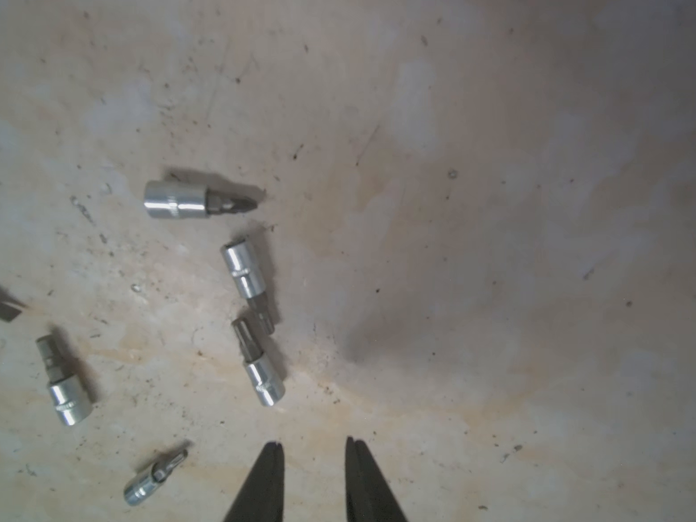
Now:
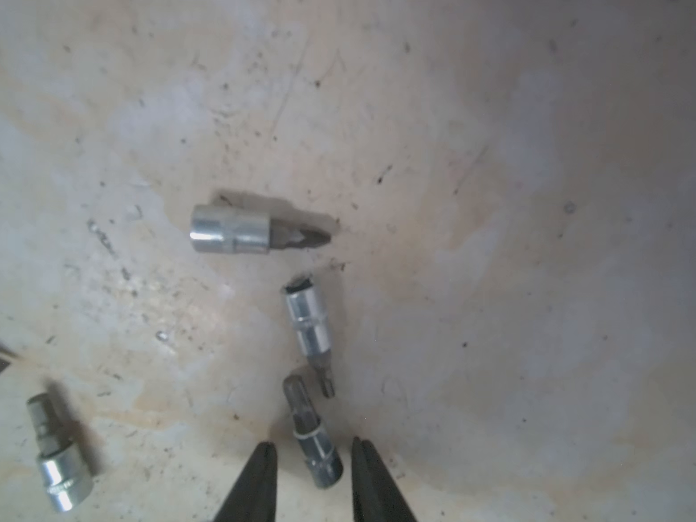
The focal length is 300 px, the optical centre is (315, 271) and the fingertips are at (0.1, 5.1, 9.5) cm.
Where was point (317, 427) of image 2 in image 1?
[259, 358]
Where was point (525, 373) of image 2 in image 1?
[430, 313]
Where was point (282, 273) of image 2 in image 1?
[223, 234]
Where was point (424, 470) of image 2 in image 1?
[355, 397]
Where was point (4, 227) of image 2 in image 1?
[7, 203]
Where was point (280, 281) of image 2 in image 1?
[222, 240]
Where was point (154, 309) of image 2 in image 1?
[128, 266]
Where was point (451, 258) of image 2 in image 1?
[359, 218]
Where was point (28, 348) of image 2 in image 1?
[34, 299]
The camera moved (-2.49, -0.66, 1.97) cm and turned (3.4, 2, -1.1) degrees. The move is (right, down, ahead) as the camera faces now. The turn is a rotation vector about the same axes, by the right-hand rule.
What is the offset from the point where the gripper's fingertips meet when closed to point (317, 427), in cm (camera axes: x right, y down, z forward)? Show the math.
Match in image 1: (259, 358)
Lens distortion: small
With the camera's turn undone = (259, 358) rotated by (-3.4, -2, 1.1) degrees = (245, 377)
Disparity in x = 245 - 317 = -72 px
Pixels from centre = 245 - 315 = -70 px
Depth = (focal length × move right - pixels from centre × move ahead) / disparity = (300 × (-2.49) - (-70) × 1.97) / (-72) = (-747 - (-137.9)) / (-72) = -609.1 / (-72) = 8.5 cm
Right of the camera ≈ 0.1 cm
Down from the camera ≈ 4.1 cm
Offset = (right, down, depth) - fingertips = (0.1, 4.1, 8.5) - (0.1, 5.1, 9.5) = (0.0, -1.0, -1.0) cm
Would the fingertips close on that exact spot? maybe
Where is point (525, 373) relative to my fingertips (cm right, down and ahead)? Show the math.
Match in image 1: (430, 313)
Lens distortion: small
With the camera's turn undone = (430, 313) rotated by (-3.4, -2, 1.1) degrees = (418, 333)
Disparity in x = 418 - 525 = -107 px
Pixels from centre = 418 - 315 = 103 px
Depth = (focal length × move right - pixels from centre × move ahead) / disparity = (300 × (-2.49) - 103 × 1.97) / (-107) = (-747 - 202.91) / (-107) = -949.91 / (-107) = 8.9 cm
Right of the camera ≈ 6.2 cm
Down from the camera ≈ 2.8 cm
Offset = (right, down, depth) - fingertips = (6.2, 2.8, 8.9) - (0.1, 5.1, 9.5) = (6.1, -2.3, -0.6) cm
Would the fingertips close on that exact spot? no
